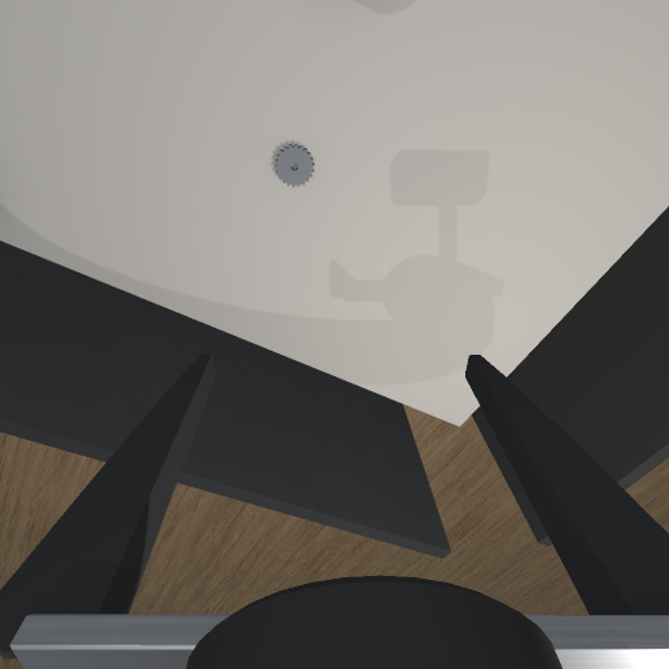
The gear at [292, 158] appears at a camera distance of 42.0 cm.
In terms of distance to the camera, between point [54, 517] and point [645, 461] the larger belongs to point [54, 517].
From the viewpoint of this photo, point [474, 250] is 50.0 cm away.
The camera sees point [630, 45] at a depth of 40.1 cm.
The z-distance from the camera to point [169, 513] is 204.3 cm.
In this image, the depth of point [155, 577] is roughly 233.5 cm.
